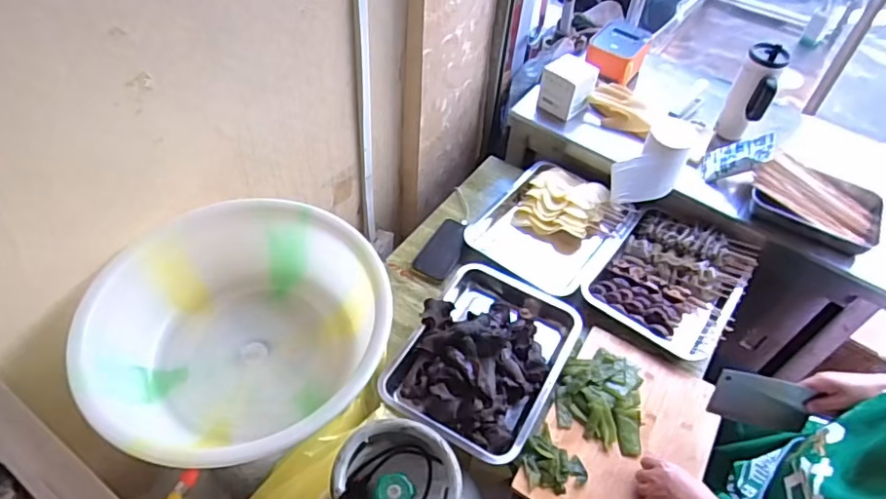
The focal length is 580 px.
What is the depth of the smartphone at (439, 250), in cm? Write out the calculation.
Opposite edges: (464, 225), (424, 276)
True span parallel to the image plane ≈ 14.1 cm
Span in pixels = √((464 - 424)² + (276 - 225)²) = 65 px
Depth = focal length × true span / span in pixels = 580 × 14.1 / 65 = 125.8 cm
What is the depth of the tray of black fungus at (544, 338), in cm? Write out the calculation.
Opposite edges: (532, 287), (448, 441)
True span parallel to the image plane ≈ 32.0 cm
Span in pixels = √((532 - 448)² + (441 - 287)²) = 175 px
Depth = focal length × true span / span in pixels = 580 × 32.0 / 175 = 106.1 cm
